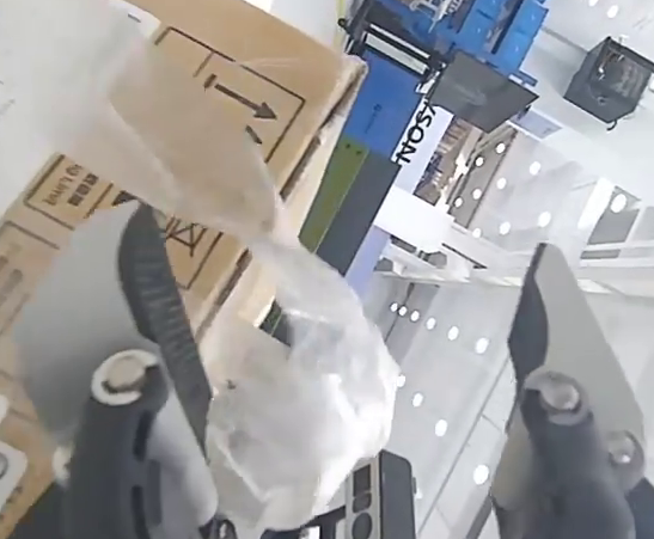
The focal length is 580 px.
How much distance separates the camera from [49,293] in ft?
0.32

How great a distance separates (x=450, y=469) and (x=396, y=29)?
505.1 centimetres

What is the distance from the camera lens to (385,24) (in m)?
5.15

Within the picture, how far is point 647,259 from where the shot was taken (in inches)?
221.29

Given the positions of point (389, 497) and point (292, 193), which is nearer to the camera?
point (292, 193)

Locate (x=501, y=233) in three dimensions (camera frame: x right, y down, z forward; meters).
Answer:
(2.269, -0.466, 7.306)

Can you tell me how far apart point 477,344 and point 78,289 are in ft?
25.51

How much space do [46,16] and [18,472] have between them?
12.0 centimetres

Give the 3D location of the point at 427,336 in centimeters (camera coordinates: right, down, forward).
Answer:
(136.0, 90.1, 769.1)

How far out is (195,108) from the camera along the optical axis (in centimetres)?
15.1

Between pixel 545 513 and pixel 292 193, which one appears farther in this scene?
pixel 292 193

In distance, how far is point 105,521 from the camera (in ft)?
0.23

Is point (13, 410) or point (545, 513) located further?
point (13, 410)

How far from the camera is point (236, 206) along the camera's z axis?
0.15 m

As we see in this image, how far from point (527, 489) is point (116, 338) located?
6.7cm

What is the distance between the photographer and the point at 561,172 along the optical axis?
6.92 metres

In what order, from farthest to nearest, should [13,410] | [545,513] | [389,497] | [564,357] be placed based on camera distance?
1. [389,497]
2. [13,410]
3. [564,357]
4. [545,513]

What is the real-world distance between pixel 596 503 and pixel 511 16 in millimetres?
5671

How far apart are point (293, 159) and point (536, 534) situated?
0.397ft

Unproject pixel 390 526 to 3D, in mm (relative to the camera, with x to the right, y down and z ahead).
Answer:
(37, 150, 334)

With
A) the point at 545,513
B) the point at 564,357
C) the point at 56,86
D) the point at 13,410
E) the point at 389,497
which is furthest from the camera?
the point at 389,497

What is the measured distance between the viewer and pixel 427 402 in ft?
24.64

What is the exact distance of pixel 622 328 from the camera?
6142 millimetres
